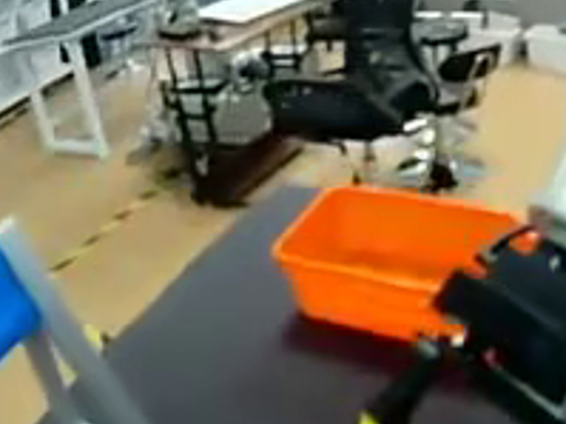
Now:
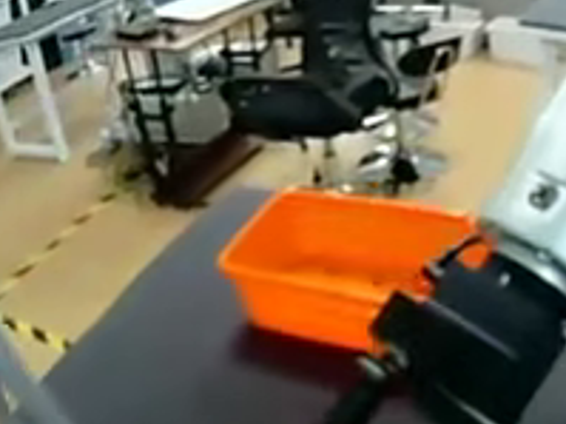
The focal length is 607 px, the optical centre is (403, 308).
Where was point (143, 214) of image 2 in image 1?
[184, 212]
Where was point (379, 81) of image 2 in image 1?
[420, 86]
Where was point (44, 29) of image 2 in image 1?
[84, 28]
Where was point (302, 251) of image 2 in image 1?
[351, 245]
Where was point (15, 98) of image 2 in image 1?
[55, 95]
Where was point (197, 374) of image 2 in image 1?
[247, 359]
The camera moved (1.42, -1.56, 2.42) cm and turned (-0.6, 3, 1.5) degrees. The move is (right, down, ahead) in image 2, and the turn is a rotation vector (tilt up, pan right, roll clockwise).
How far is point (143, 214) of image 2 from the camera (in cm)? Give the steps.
In image 1: (184, 212)
Lens distortion: too large to triangulate
Depth ≈ 230.6 cm
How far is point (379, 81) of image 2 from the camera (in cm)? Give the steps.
In image 1: (420, 86)
Lens distortion: too large to triangulate
Depth ≈ 190.1 cm
